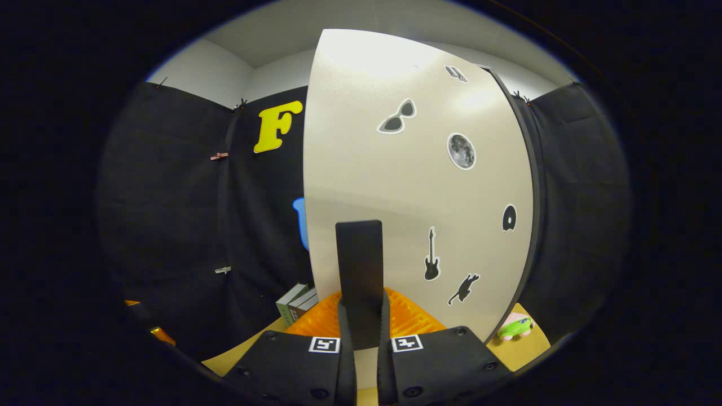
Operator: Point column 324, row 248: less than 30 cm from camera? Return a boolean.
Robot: True
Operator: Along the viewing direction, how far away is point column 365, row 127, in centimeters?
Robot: 15.3 cm.
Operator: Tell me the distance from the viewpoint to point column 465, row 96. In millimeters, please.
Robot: 153 mm.
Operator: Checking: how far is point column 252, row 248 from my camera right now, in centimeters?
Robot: 69.0 cm.
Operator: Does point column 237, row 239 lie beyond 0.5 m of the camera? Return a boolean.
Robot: True
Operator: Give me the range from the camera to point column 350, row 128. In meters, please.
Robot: 0.152 m.
